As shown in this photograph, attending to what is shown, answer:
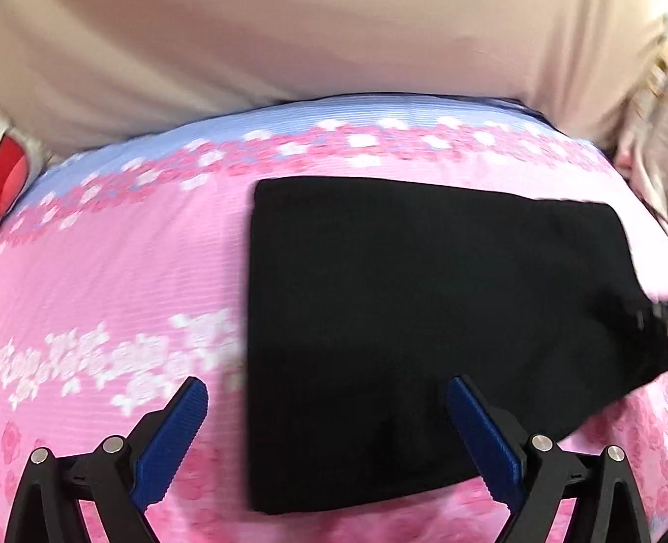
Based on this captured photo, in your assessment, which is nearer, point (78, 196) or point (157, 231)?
point (157, 231)

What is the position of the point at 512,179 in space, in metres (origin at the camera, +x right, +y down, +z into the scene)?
(0.212, -0.112, 0.306)

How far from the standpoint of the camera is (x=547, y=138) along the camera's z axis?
0.40 m

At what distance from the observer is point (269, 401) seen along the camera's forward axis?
138 mm

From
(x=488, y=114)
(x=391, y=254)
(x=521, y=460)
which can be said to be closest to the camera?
(x=521, y=460)

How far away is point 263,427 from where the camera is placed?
0.13 meters

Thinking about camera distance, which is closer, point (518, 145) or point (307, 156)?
point (307, 156)

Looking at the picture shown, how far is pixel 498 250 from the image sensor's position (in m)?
0.19

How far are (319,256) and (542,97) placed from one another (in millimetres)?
542

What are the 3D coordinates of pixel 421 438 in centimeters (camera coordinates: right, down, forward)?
(4.3, 7.9, 12.5)

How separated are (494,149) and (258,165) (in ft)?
1.01

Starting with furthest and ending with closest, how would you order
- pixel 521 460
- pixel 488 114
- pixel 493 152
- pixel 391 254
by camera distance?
1. pixel 488 114
2. pixel 493 152
3. pixel 391 254
4. pixel 521 460

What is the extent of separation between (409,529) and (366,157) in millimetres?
329

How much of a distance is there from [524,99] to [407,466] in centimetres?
60.0

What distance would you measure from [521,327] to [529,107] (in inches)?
20.15

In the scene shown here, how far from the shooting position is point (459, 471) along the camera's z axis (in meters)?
0.12

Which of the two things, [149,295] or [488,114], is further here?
[488,114]

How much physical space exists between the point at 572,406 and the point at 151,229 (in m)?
0.35

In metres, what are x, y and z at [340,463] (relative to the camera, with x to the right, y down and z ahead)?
(0.003, 0.087, 0.119)

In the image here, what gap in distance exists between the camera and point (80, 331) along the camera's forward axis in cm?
17.2

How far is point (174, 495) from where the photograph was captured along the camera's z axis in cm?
10.9

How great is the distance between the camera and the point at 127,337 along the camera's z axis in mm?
172

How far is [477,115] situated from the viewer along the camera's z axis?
41.4 cm
